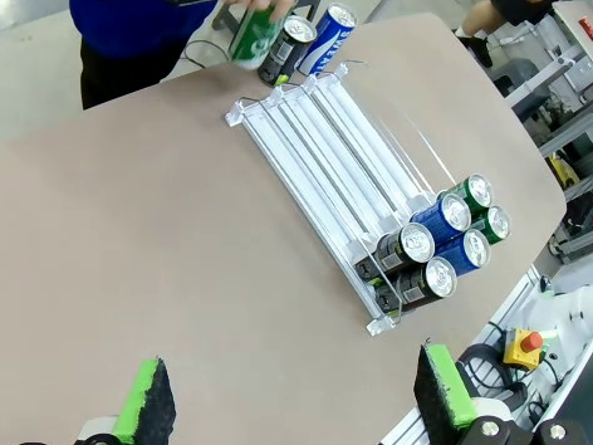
- the surface at (511, 37) → the table @ (108, 255) length: 379.8 centimeters
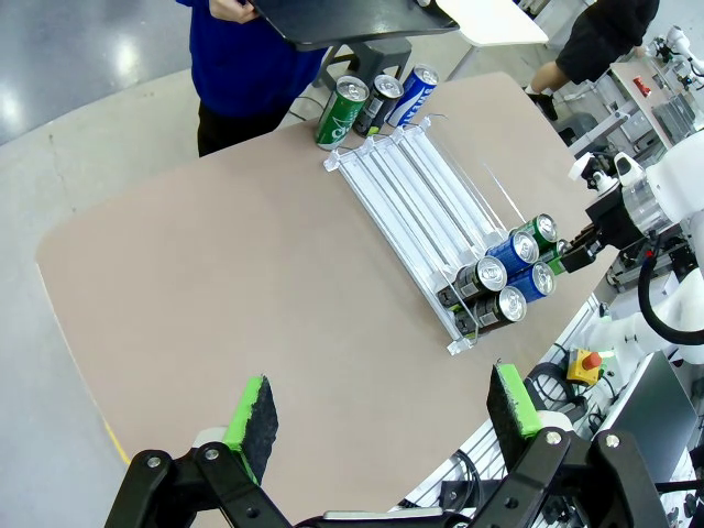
- the surface at (171, 353) → the rack @ (408, 187) length: 47.4 centimeters
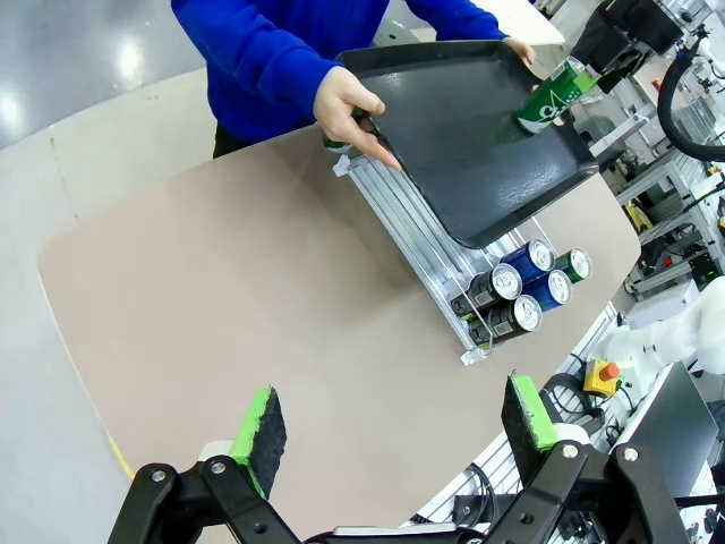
- the table @ (227, 294) → the tray @ (453, 124) length: 37.9 centimeters
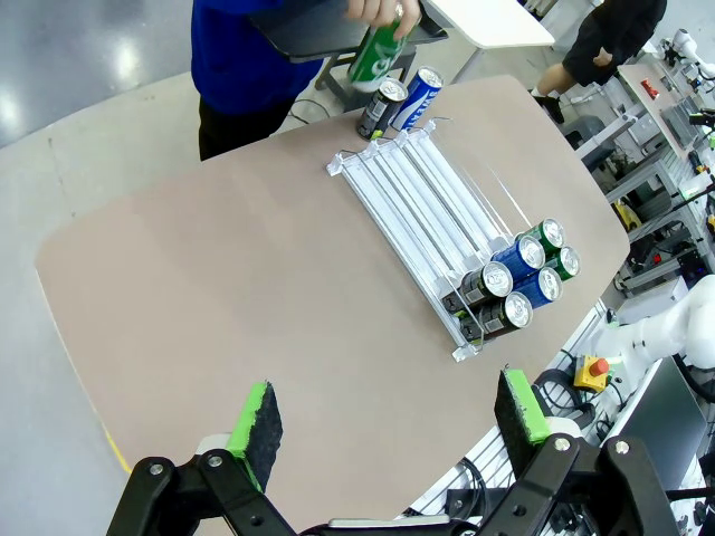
- the surface at (470, 93) → the floor @ (124, 67) length: 164.9 centimeters
